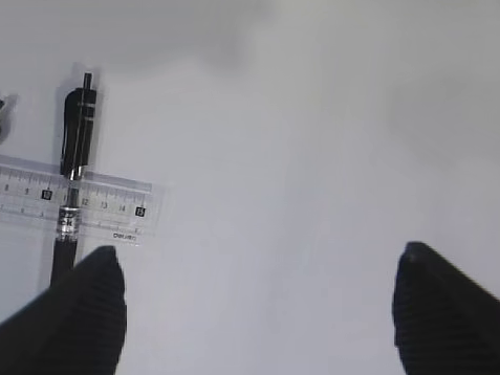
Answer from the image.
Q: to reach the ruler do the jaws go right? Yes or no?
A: No
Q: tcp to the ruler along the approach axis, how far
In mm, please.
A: 148 mm
